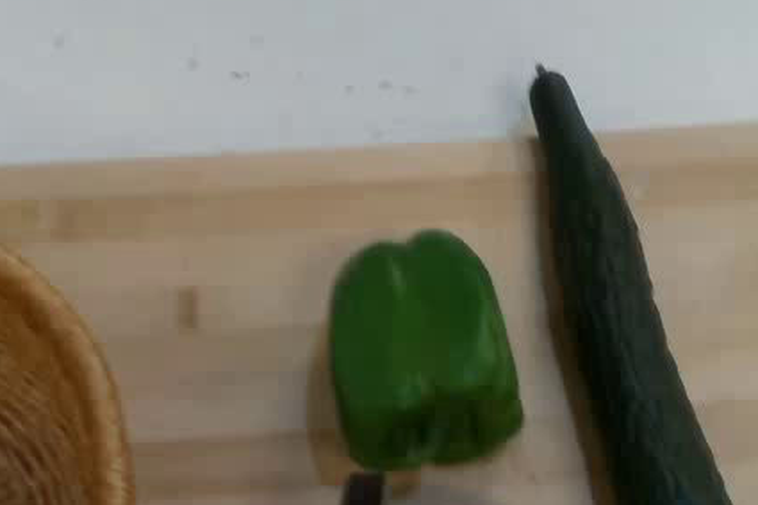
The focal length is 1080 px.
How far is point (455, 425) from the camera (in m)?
0.39
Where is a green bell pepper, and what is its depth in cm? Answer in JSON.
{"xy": [427, 389], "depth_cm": 36.8}
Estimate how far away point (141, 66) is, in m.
0.53
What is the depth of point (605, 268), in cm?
42.7
